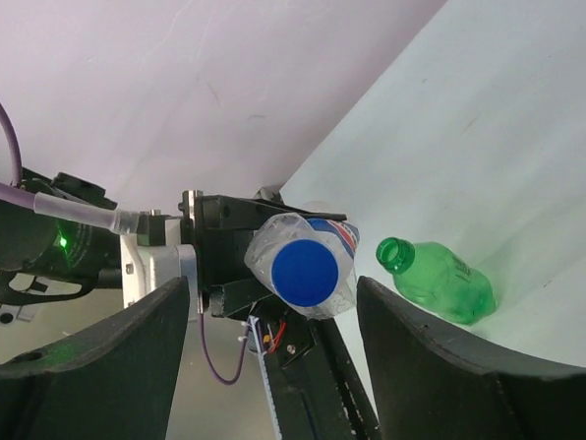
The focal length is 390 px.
> Which way does the green bottle at pixel 432,278 slide in the picture if it's pulled toward the blue cap at pixel 305,271, right or left?
left
> To move the green bottle at pixel 432,278 farther from the middle of the picture, which way would it have to go, right or left?
right
